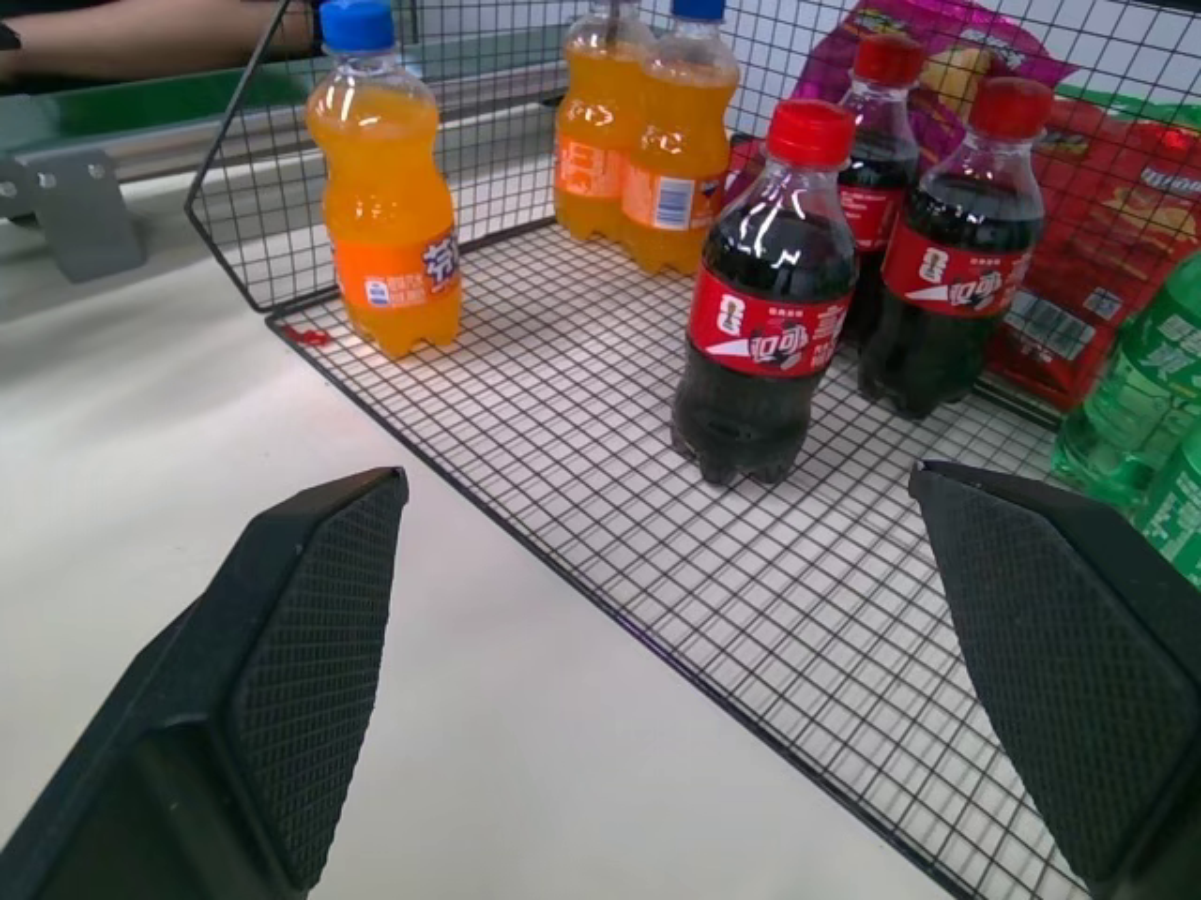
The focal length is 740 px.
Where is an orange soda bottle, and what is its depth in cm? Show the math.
Pixel: (372, 117)
Opposite edges: (328, 185), (435, 165)
Span in the image = √((435 − 328)² + (185 − 165)²) = 109 px
True span ≈ 5.0 cm
Distance = focal length × true span / span in the image = 740 × 5.0 / 109 = 33.9 cm
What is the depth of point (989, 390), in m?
0.41
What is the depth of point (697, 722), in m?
0.25
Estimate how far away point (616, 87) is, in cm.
44.5
